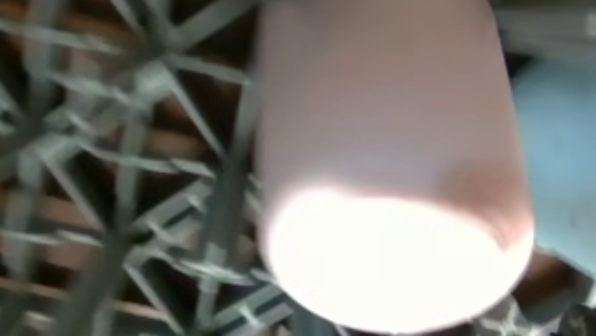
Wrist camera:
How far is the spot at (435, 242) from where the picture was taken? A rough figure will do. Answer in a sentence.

In camera coordinates, the spot at (435, 242) has a depth of 12 cm.

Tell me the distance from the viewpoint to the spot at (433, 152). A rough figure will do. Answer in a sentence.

Looking through the camera, the spot at (433, 152) is about 12 cm away.

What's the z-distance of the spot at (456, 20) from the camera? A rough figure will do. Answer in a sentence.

The spot at (456, 20) has a depth from the camera of 15 cm.

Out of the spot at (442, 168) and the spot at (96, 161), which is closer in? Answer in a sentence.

Comparing how far the spot at (442, 168) and the spot at (96, 161) are from the camera, the nearer is the spot at (442, 168).

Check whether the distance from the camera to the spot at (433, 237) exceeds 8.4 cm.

Yes.

